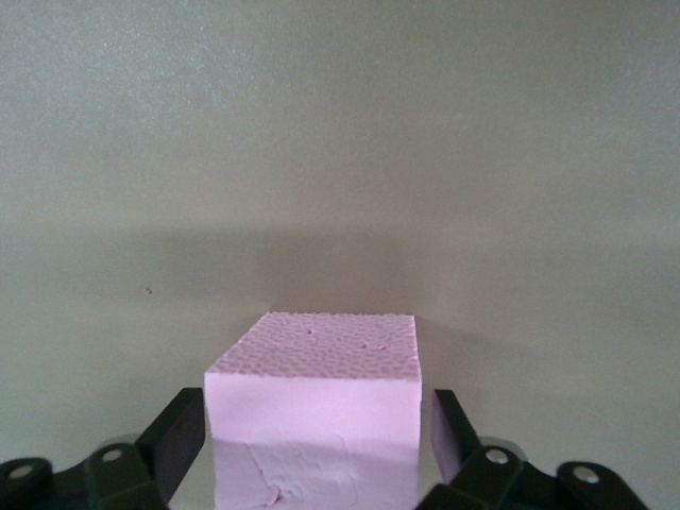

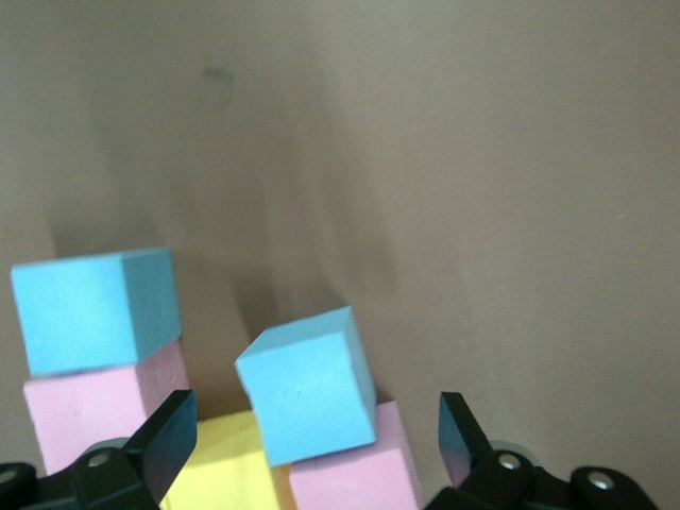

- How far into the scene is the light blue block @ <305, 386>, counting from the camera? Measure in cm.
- 19.7 cm
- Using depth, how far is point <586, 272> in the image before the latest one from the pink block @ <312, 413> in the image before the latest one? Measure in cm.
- 11.0 cm
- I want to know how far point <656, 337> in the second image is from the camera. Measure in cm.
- 24.9 cm
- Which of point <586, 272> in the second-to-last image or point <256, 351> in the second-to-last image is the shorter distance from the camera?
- Point <256, 351> in the second-to-last image
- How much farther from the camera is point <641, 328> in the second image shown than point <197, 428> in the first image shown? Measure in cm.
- 10.4 cm
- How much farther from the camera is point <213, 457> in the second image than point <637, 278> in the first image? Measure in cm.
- 7.4 cm
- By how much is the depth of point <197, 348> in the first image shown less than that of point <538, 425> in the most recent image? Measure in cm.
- 8.5 cm
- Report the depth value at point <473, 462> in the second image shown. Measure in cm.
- 11.2 cm
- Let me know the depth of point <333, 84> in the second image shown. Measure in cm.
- 25.1 cm
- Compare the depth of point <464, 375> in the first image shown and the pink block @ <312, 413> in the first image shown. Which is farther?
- Point <464, 375> in the first image shown
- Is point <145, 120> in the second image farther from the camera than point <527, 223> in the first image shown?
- Yes
